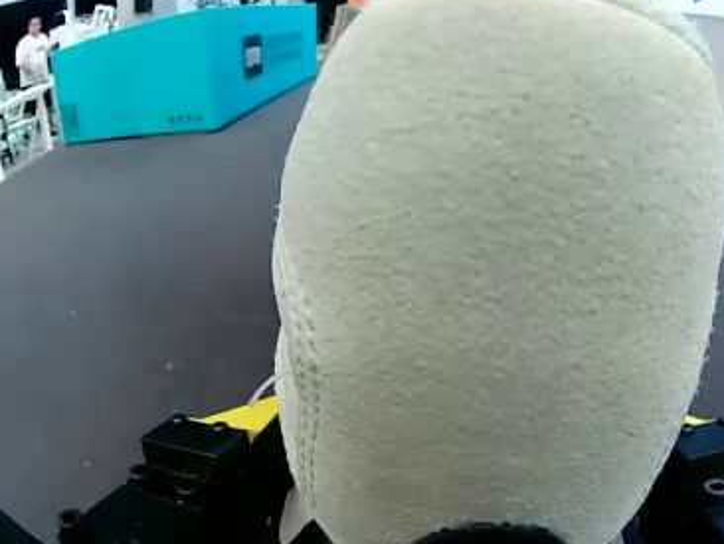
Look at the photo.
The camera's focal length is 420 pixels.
Input: How far from the camera would you say the point at (157, 372) is (mm)? Number only.
Output: 155
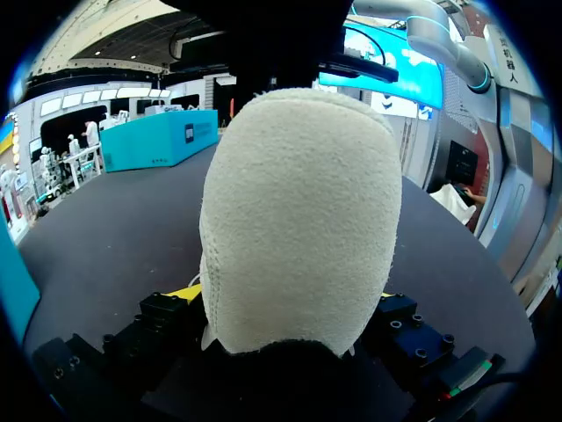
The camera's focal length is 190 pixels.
Input: How far from the camera would you say the point at (403, 192) is (mm)? Number only.
Output: 346
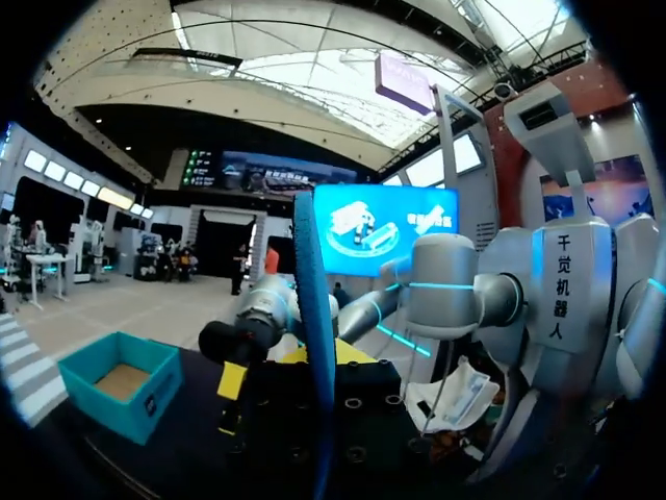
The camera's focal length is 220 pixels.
Input: How far from the camera would you say the point at (276, 94) is (mm)? Number only.
Output: 4798
